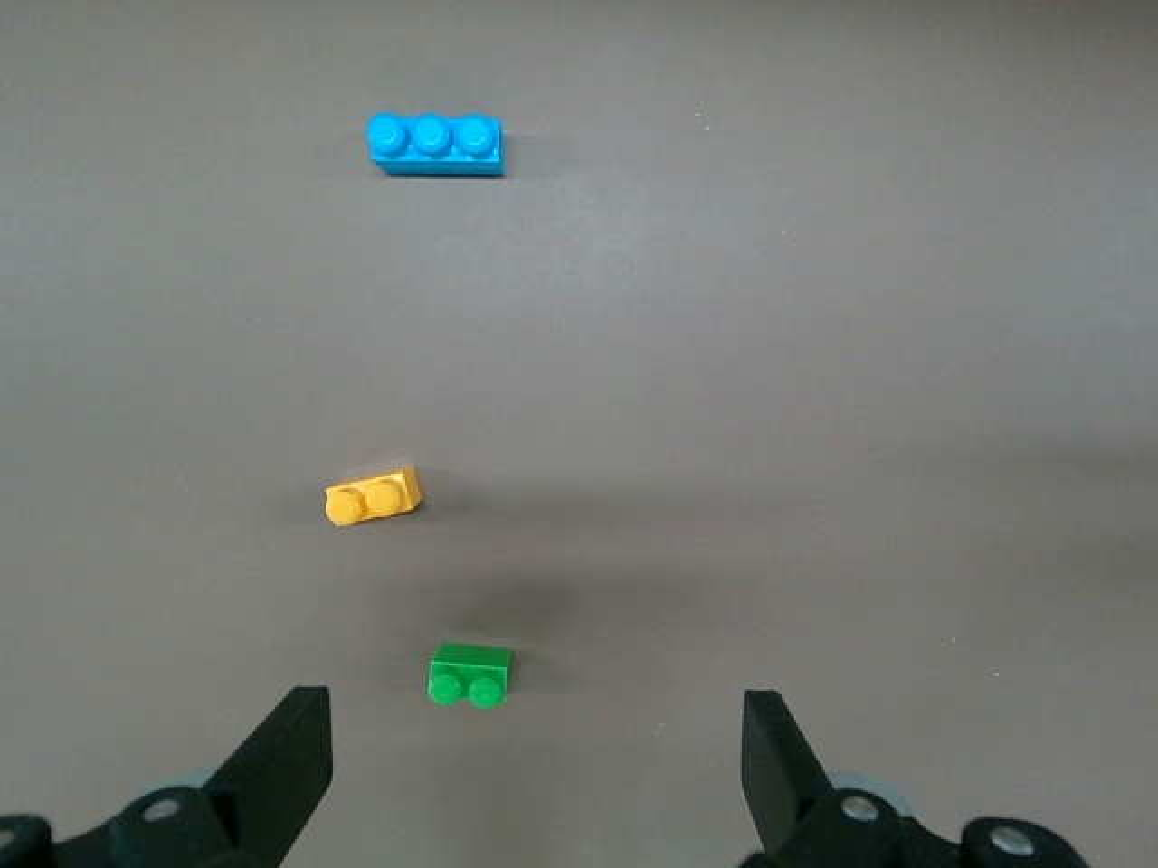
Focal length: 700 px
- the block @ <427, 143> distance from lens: 0.501 metres
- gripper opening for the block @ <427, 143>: 0.045 metres
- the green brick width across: 0.062 metres
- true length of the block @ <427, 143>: 0.094 metres
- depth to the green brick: 0.564 metres
